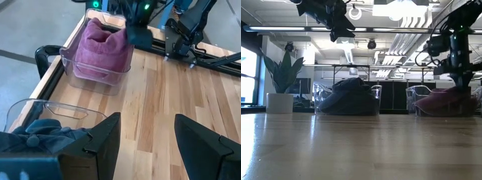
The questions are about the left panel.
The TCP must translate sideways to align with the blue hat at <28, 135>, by seven inches to the left.
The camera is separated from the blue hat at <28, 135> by ten inches.
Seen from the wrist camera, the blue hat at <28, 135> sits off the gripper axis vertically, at four inches down.
